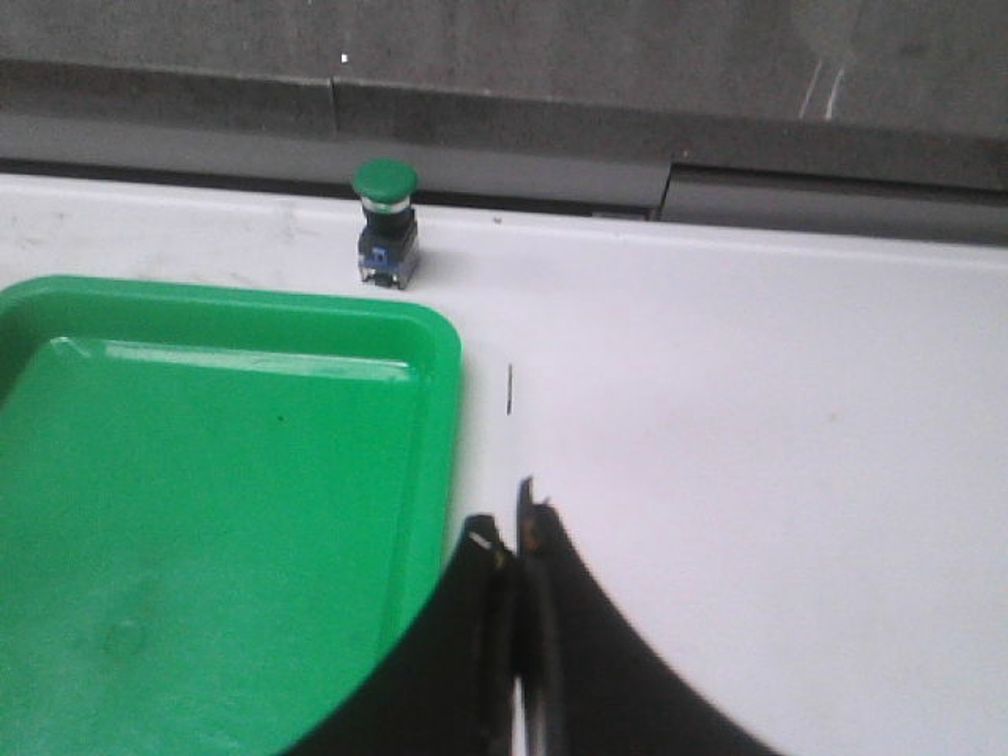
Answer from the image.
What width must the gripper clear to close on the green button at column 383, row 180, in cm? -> About 3.6 centimetres
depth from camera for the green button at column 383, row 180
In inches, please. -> About 17.7 inches
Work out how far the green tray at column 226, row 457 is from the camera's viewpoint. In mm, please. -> About 399 millimetres
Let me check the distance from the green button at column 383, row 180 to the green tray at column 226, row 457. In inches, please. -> About 7.0 inches
